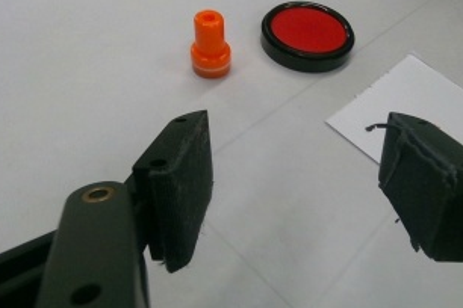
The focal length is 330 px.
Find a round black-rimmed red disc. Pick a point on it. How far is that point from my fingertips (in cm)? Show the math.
Where the fingertips would meet: pixel (289, 153), depth: about 10.8 cm
Round black-rimmed red disc: pixel (307, 33), depth: about 23.4 cm
Forward = object depth - fingertip depth = 23.4 - 10.8 = 12.6 cm
Right of the fingertips: about 1.8 cm
Down from the fingertips: about -9.1 cm
Distance = sqrt(forward^2 + right^2 + down^2) = sqrt(12.6^2 + 1.8^2 + (-9.1)^2) = 15.6 cm
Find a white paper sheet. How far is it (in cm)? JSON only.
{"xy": [412, 91], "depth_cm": 23.1}
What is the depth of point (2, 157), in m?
0.165
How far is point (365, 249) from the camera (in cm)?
16.2
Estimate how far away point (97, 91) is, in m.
0.197
